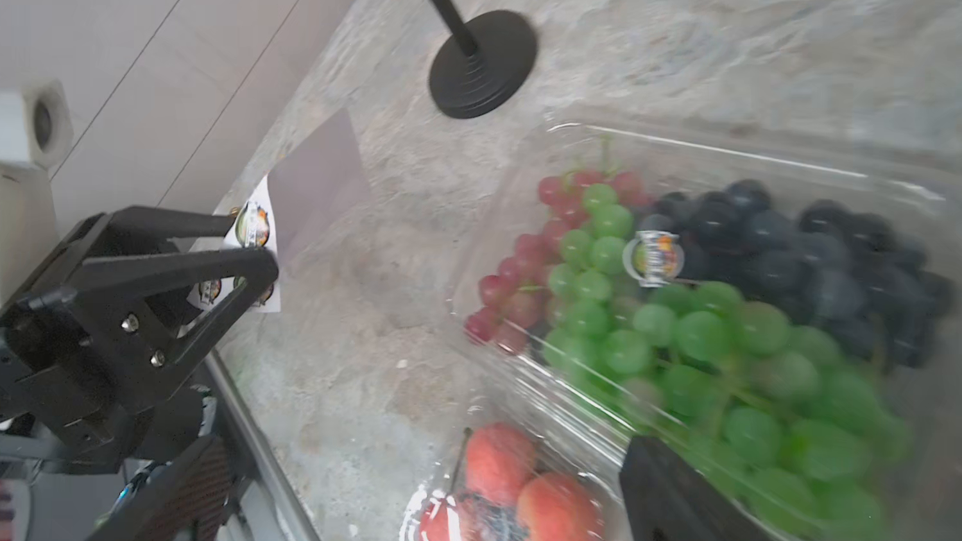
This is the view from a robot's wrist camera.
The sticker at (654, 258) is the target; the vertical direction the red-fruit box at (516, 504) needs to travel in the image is up.
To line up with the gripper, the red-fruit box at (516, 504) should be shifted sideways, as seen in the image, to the left.
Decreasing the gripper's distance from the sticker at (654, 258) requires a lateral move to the right.
